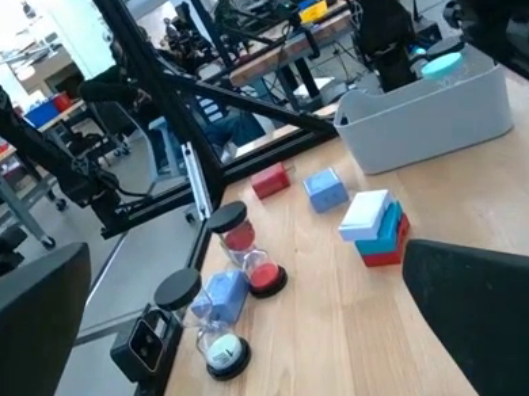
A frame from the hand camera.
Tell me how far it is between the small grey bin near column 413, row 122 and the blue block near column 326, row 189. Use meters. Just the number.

0.13

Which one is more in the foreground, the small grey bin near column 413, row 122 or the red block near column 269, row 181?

small grey bin

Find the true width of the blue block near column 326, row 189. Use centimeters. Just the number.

4

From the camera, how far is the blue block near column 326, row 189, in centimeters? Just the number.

56

